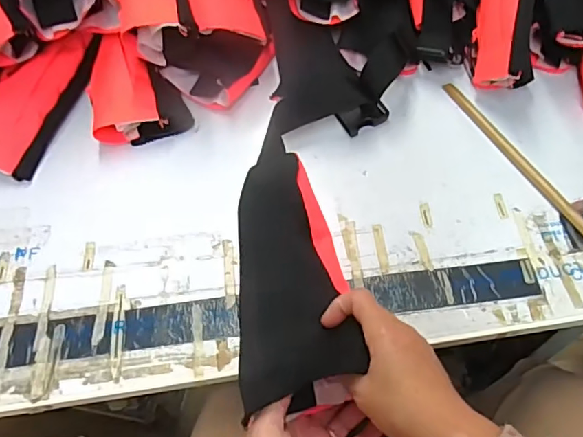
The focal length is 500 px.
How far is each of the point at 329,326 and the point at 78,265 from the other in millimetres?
263

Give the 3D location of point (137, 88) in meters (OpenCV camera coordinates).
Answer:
(-0.172, -0.147, 0.572)

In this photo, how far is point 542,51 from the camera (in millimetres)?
587

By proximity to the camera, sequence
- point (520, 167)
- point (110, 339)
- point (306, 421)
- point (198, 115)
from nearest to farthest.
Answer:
point (306, 421), point (110, 339), point (520, 167), point (198, 115)

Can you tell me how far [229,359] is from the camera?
46.3 cm

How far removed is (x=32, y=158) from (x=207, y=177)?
0.19 meters

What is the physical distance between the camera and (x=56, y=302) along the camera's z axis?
499 mm

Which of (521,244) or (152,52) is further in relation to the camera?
(152,52)

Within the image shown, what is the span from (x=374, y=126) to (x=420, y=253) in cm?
16.8

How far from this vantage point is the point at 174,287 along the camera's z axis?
1.640ft

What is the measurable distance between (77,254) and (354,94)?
0.34m

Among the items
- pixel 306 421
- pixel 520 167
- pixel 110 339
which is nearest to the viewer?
pixel 306 421

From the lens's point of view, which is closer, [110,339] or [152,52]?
[110,339]

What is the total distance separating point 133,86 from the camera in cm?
57.3

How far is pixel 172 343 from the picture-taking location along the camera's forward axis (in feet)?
1.55

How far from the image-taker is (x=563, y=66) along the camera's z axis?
0.61 metres

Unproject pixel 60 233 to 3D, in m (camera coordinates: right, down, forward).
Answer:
(-0.235, 0.014, 0.538)

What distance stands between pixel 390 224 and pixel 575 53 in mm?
327

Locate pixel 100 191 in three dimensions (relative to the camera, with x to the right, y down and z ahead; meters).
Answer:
(-0.206, -0.031, 0.565)

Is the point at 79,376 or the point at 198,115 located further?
the point at 198,115

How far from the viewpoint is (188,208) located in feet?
1.79

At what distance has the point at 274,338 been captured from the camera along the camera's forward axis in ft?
1.39

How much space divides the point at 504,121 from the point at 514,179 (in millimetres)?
84
